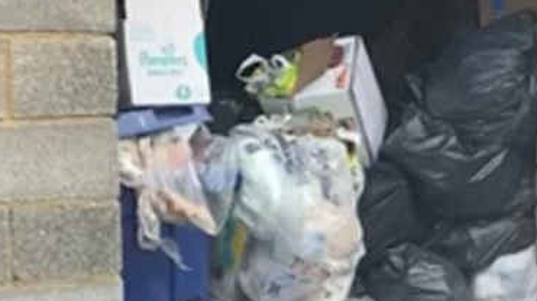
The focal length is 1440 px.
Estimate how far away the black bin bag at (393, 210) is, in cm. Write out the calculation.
Edges: (380, 160), (392, 249)
Physical size ~ 34.4 cm
Apparent size = sqrt((392 - 380)**2 + (249 - 160)**2) = 90 px
Depth = focal length * physical size / apparent size = 1440 * 34.4 / 90 = 550.4 cm
